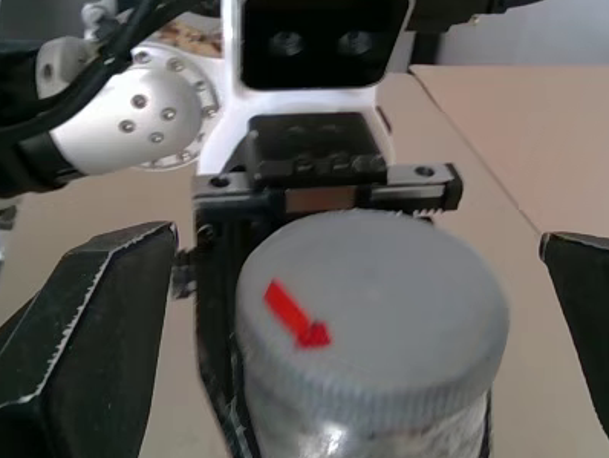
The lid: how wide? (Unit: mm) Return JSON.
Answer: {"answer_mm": 44}
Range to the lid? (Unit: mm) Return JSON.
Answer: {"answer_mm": 103}
